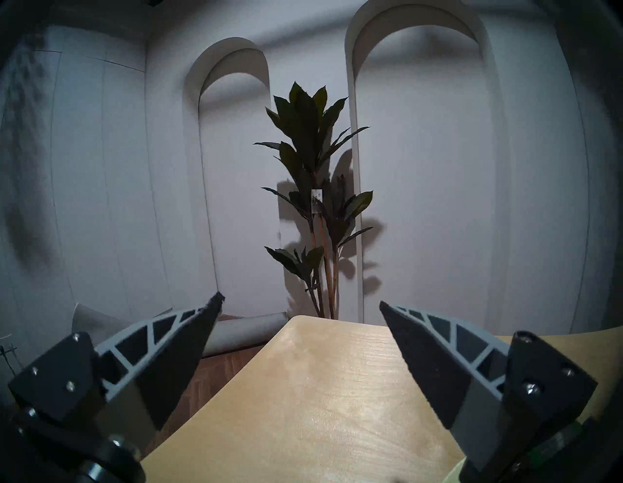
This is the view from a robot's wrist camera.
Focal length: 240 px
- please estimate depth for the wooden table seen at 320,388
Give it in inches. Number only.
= 11.5
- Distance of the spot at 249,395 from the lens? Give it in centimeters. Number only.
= 28.6
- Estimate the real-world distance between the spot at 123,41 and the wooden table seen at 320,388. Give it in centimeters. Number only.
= 265.9
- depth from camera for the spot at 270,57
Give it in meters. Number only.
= 1.372
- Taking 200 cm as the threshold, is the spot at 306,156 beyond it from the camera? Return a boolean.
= false
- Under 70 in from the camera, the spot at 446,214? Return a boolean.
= true
